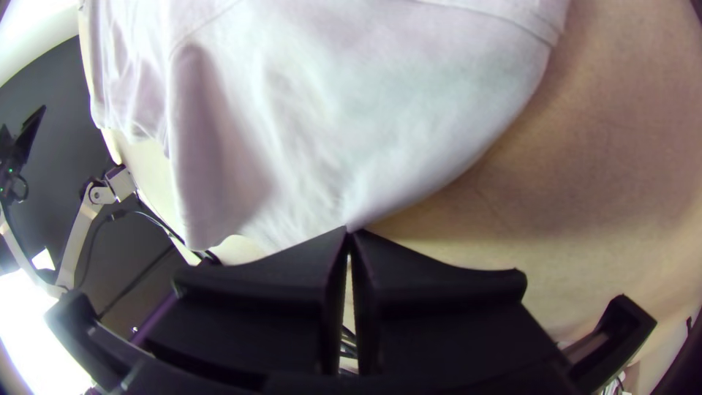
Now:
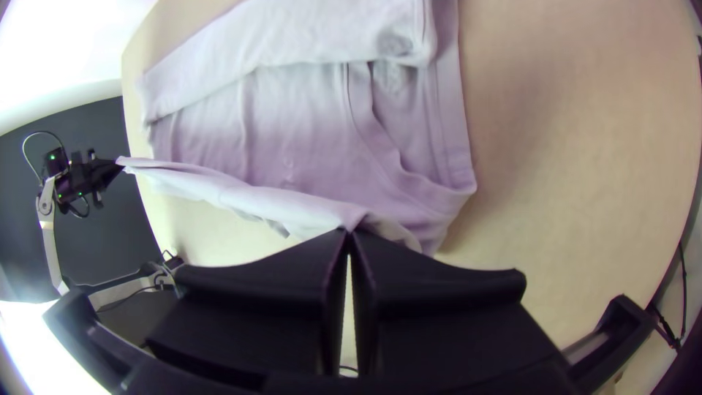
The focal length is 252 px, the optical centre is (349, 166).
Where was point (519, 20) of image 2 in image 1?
out of view
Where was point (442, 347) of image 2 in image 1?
on the gripper
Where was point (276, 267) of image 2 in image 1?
on the gripper
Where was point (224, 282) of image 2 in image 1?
on the gripper
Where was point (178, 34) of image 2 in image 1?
out of view
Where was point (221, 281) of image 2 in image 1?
on the gripper
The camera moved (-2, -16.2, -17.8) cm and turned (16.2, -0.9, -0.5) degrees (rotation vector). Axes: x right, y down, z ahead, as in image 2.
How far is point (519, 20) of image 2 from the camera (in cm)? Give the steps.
Match in image 1: out of view, so can't triangulate
Estimated depth: about 12.0 cm
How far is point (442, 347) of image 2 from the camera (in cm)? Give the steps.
Match in image 1: it moves with the camera, so can't triangulate
Estimated depth: about 3.0 cm
